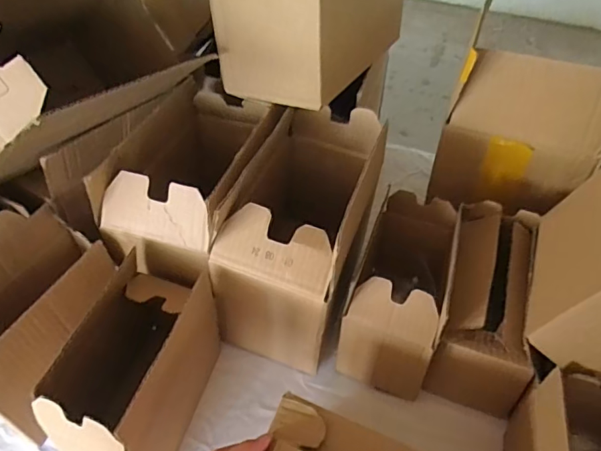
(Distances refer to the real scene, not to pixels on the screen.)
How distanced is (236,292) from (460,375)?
249mm

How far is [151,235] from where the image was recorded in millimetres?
506

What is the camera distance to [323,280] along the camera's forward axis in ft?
1.497

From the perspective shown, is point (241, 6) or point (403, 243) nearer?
point (241, 6)

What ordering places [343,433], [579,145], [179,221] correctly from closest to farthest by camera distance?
1. [343,433]
2. [179,221]
3. [579,145]

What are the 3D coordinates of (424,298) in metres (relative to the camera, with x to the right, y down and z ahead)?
(0.122, 0.072, 0.468)

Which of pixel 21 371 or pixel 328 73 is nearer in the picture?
pixel 21 371

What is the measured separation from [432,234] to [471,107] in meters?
0.161

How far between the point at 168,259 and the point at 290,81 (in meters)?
0.242

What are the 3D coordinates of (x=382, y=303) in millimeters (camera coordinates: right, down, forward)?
(83, 79, 478)

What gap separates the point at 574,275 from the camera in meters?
0.411

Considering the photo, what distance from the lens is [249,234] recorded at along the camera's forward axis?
0.477 m

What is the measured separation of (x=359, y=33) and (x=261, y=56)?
0.133m

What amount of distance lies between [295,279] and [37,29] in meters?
0.431

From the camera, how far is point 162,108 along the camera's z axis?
1.870 feet

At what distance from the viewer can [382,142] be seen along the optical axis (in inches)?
21.27

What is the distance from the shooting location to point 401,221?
0.600m

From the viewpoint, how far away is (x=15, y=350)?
1.413 ft

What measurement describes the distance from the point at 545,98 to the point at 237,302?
42.2 cm

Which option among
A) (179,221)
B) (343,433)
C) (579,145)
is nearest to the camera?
(343,433)

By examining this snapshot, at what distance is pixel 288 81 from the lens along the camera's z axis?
538 mm

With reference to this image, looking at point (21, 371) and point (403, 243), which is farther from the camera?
point (403, 243)

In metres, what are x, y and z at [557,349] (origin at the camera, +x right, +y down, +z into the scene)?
(0.225, 0.109, 0.415)
